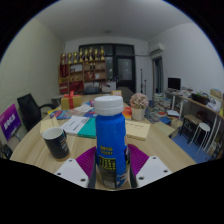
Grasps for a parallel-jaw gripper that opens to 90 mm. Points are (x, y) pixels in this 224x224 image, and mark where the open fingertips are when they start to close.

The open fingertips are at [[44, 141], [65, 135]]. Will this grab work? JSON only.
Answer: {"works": true}

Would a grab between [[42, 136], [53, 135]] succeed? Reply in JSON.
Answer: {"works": false, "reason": "finger_hits_object"}

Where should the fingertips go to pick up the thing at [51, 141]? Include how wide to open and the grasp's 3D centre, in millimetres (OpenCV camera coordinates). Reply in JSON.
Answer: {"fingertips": [[44, 143], [65, 135]], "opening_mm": 90, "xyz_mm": [-196, 96, 238]}

